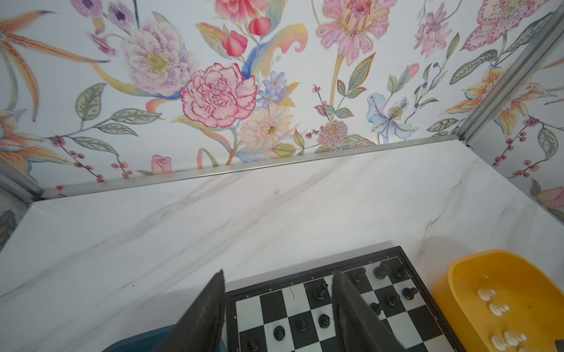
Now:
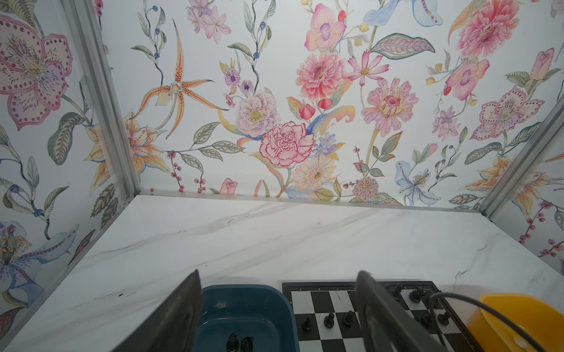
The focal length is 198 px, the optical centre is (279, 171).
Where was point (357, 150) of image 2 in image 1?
[317, 89]
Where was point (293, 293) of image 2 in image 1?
[239, 303]
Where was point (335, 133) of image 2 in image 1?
[283, 71]
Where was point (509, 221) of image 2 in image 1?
[487, 142]
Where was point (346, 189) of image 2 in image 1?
[309, 139]
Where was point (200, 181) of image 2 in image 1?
[120, 165]
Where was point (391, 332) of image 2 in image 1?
on the gripper
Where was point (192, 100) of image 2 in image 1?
[37, 54]
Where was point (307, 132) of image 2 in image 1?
[243, 76]
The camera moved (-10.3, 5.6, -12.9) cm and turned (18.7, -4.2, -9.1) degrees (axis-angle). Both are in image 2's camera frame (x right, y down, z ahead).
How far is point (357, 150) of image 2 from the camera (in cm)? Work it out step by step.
Same point in image 1: (317, 89)
Lens distortion: small
With the camera's turn undone = (317, 89) rotated by (-18.7, 4.2, 9.1) degrees = (336, 164)
Shift in x = 336 - 357 = -21 px
Pixels from centre = 336 - 279 = 57 px
Depth = (focal length * move right - pixels from centre * move ahead) / shift = (198 * (-10.3) - 57 * (-12.9)) / (-21) = (-2039.4 - (-735.3)) / (-21) = -1304.1 / (-21) = 62.1 cm
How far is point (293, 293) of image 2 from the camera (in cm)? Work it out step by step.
Same point in image 1: (239, 303)
Lens distortion: small, but non-square pixels can throw off triangulation
Depth by eye ~ 35.6 cm
